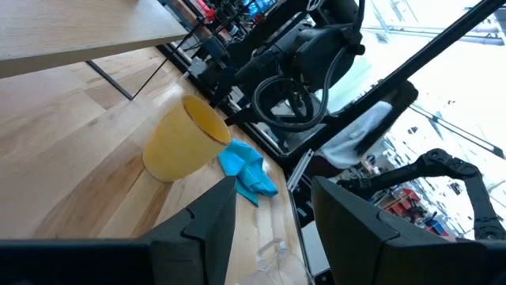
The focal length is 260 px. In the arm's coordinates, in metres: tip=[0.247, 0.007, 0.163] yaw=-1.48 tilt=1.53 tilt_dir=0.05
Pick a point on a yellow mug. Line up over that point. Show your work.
Yellow mug: at (190, 137)
Where the gripper would land: below the image
Offset right in the image ≈ -0.023 m
Offset up in the image ≈ 0.176 m
Image right, in the arm's axes = (cos(yaw), sin(yaw)) = (cos(-1.48), sin(-1.48)) = (0.091, -0.996)
Image up, in the arm's axes = (-sin(yaw), cos(yaw)) = (0.996, 0.091)
Move = offset right × image right + offset up × image up = -0.023 × (0.091, -0.996) + 0.176 × (0.996, 0.091) = (0.173, 0.039) m
Goal = tip + move = (0.247, 0.007) + (0.173, 0.039) = (0.420, 0.046) m
Length of the move = √(0.173² + 0.039²) = 0.177 m
Lined up before moving (within 0.02 m)? 0.177 ≥ 0.02, so no
